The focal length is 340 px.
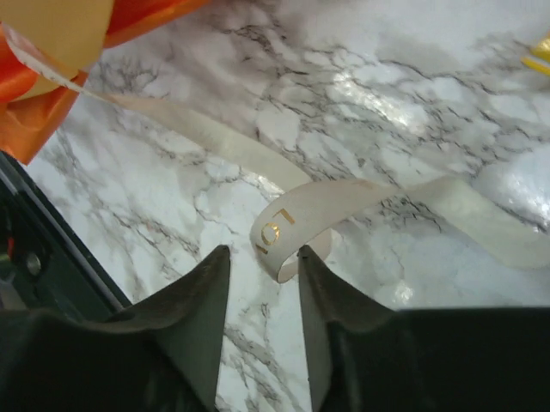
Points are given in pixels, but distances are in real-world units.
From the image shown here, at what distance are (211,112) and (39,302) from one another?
1.241 feet

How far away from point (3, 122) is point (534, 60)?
0.343 meters

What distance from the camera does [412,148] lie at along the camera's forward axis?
0.231 m

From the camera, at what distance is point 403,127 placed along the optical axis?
0.233 m

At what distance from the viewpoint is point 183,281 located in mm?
100

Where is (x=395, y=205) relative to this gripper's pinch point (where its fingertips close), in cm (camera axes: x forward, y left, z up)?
(9.1, -9.0, 2.1)

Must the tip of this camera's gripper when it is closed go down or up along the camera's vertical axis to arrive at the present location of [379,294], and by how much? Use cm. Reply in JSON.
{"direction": "down", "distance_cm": 4.5}

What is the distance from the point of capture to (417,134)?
229mm

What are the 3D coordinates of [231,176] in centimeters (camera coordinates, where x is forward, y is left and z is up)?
(30.1, 4.1, 2.8)

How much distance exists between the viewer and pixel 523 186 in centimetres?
20.4

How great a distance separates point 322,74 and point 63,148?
0.338m

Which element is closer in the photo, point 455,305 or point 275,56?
point 455,305

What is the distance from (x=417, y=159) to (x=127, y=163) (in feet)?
0.947

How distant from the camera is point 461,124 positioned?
217mm

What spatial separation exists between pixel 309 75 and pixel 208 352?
222mm

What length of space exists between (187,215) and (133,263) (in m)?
0.099

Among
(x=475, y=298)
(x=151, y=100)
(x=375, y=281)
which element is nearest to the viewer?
(x=475, y=298)

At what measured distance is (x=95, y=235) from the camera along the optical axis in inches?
15.61

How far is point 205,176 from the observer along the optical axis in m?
0.314

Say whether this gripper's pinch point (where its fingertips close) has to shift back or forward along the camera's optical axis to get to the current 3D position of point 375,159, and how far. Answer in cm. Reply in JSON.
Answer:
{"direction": "forward", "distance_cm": 9.4}

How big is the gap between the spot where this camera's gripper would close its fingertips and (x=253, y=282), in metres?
0.159

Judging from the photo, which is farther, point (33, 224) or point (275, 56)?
point (33, 224)

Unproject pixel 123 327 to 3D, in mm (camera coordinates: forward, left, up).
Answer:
(60, 28, -22)

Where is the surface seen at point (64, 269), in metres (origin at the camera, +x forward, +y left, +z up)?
(0.433, 0.276, -0.080)

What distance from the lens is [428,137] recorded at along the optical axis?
0.742 ft

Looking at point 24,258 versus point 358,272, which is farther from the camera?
point 24,258

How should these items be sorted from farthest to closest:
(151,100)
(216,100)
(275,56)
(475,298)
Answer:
(151,100) → (216,100) → (275,56) → (475,298)
